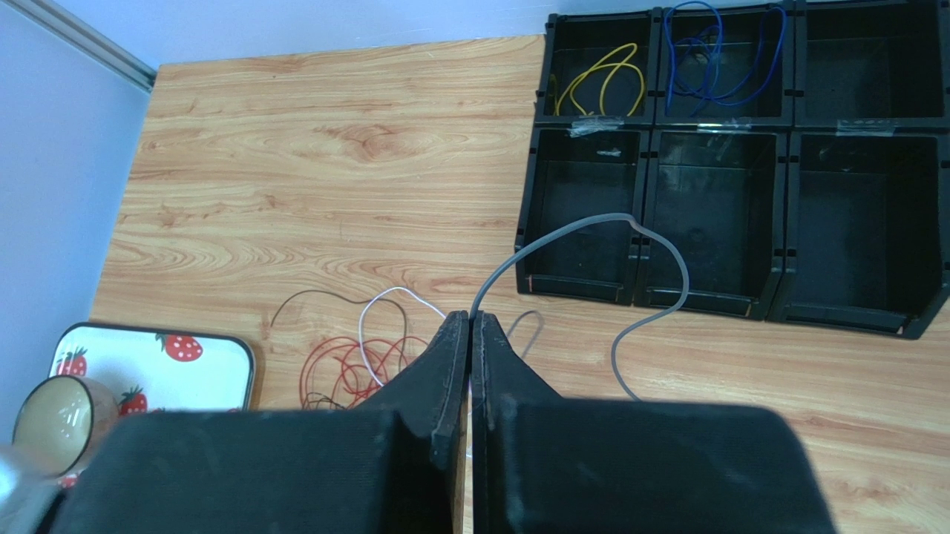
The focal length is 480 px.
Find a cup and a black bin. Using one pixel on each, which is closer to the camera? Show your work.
Cup: at (67, 416), depth ≈ 65.4 cm
Black bin: at (865, 280), depth ≈ 46.3 cm
Depths: 46.3 < 65.4
Closer: black bin
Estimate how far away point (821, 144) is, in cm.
44.5
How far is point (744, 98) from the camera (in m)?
0.532
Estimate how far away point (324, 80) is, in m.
0.707
